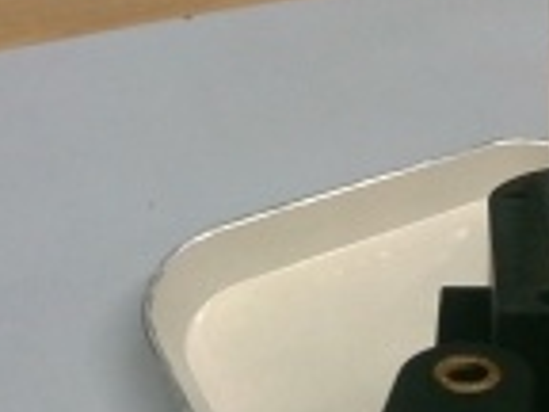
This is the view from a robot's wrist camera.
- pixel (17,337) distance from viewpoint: 23.6 centimetres.
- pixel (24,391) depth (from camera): 22.4 centimetres.
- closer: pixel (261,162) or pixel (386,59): Pixel (261,162).
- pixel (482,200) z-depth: 26.8 centimetres.
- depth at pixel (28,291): 24.7 centimetres.
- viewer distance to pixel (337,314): 23.6 centimetres.
